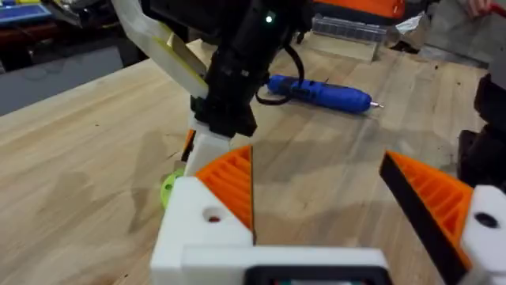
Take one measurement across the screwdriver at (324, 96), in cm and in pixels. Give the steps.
Real size ≈ 4.3 cm
Opposite edges: (323, 106), (327, 84)
Apparent size = √((327 − 323)² + (106 − 84)²) = 22 px
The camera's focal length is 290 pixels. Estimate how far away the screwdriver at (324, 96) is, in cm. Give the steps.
Distance = focal length × real size ÷ apparent size = 290 × 4.3 ÷ 22 = 56.7 cm
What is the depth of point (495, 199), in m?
0.115
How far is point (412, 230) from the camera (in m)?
0.353
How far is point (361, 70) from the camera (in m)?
0.743
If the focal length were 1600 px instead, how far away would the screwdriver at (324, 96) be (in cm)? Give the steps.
Distance = focal length × real size ÷ apparent size = 1600 × 4.3 ÷ 22 = 312.7 cm
